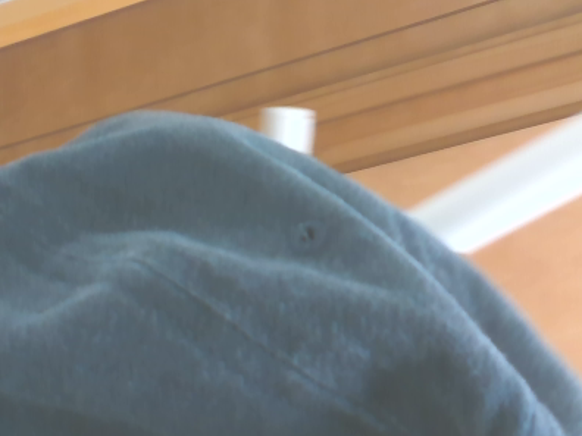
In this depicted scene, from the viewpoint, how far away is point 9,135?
168.1cm

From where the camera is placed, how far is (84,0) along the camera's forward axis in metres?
0.586

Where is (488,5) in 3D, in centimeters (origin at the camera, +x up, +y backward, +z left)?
(35.2, -146.6, -32.6)

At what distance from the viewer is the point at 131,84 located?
5.338 ft

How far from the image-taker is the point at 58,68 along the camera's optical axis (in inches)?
65.74

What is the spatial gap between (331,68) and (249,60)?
152mm

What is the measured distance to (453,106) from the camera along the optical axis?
1.458 m

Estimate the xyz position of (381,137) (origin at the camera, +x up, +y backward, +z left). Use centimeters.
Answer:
(13.5, -148.4, -15.1)

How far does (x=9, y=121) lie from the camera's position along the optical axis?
1.685m

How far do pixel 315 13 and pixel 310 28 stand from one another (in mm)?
27

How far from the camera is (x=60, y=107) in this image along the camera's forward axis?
1.659 meters

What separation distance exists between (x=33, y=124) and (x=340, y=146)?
599 mm

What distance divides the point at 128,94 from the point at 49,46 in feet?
0.652

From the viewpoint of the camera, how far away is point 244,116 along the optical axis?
1562mm

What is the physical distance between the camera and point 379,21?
151.2cm

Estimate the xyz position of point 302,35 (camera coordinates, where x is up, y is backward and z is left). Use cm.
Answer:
(32.0, -154.8, -2.0)

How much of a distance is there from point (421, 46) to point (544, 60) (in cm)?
19.8

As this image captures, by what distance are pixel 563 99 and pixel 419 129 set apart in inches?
8.94
